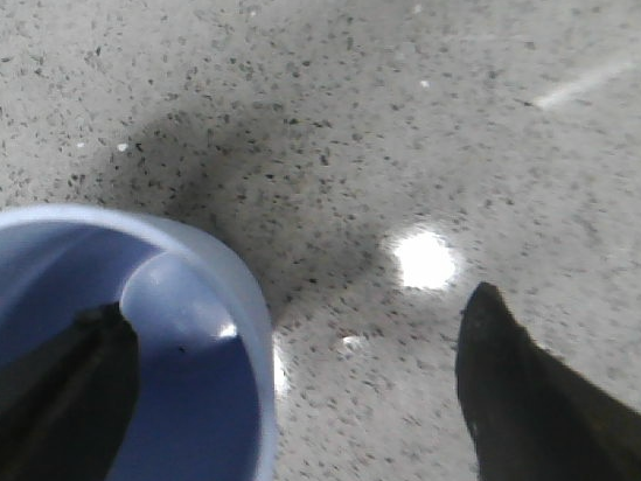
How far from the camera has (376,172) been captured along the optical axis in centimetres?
20.6

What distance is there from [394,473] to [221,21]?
0.175 meters

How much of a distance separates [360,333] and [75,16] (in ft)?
0.503

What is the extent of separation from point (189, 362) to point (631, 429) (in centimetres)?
16.1

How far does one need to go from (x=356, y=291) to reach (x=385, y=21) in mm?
97

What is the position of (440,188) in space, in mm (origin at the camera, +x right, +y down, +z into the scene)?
(43, -19, 207)

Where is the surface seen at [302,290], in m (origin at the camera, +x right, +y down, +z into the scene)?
(-0.006, 0.018, 0.208)

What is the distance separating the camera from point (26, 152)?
20.5cm

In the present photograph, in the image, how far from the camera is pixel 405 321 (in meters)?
0.209

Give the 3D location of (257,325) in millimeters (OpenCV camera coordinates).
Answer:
(-13, 17, 116)

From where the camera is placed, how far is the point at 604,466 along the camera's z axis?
0.234 ft

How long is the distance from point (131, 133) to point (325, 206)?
7.5cm

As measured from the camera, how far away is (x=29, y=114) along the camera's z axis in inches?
8.06

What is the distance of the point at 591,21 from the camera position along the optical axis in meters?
0.205

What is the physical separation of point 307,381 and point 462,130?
0.350 ft

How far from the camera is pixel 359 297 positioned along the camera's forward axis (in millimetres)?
209

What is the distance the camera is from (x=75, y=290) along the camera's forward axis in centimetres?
17.8

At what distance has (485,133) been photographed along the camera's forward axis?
0.206 m
